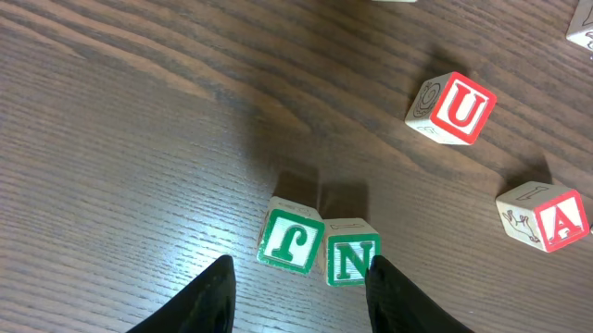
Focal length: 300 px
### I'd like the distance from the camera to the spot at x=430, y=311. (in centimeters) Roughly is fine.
6

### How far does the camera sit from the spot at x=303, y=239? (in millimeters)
158

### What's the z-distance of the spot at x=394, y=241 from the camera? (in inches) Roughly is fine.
8

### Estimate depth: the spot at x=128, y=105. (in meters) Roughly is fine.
0.17

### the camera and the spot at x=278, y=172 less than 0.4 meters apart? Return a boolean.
True

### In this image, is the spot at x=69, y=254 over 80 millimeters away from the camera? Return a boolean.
True

